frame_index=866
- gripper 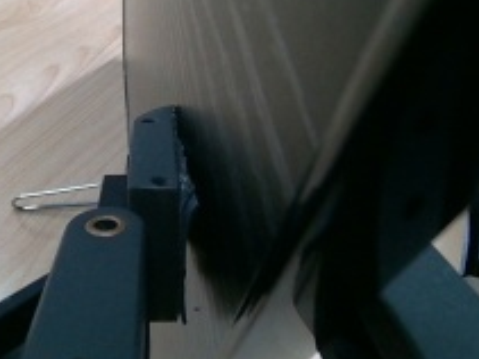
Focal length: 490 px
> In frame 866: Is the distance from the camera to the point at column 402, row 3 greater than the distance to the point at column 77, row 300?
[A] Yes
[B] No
B
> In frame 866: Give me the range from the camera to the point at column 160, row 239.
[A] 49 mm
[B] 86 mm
B
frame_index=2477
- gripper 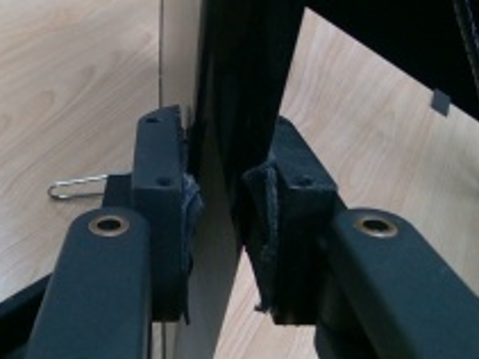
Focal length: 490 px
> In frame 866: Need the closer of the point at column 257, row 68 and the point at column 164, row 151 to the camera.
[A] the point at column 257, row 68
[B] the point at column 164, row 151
A
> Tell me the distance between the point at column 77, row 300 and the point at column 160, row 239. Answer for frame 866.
27 mm.
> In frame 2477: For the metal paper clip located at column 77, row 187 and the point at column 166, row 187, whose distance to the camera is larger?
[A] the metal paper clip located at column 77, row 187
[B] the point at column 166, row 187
A
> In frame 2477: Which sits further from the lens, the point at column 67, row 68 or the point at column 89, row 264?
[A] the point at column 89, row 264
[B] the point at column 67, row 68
B
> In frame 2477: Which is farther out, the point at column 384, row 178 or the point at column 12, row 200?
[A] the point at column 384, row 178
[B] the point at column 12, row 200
A
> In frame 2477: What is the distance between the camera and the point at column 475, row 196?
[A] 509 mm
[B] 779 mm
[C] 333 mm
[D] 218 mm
A
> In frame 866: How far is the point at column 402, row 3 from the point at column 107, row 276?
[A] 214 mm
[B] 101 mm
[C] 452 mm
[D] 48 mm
D
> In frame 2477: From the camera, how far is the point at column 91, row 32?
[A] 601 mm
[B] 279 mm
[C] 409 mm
C
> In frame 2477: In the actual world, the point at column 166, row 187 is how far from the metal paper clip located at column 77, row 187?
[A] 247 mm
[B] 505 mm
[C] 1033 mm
A
